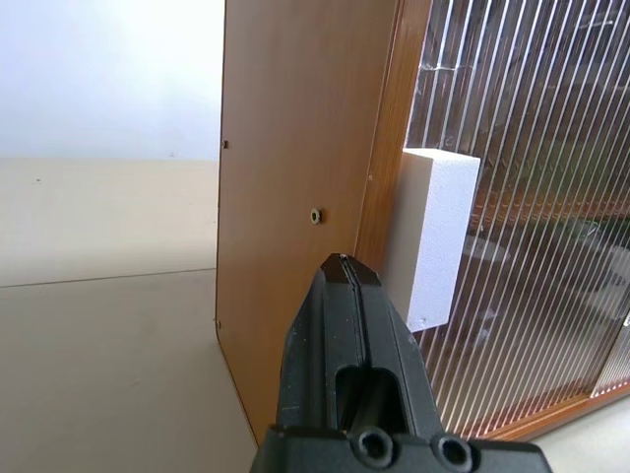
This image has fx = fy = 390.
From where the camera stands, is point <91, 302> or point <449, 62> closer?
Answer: Point <449, 62>
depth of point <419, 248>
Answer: 9.7 centimetres
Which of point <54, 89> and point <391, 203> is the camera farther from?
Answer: Point <54, 89>
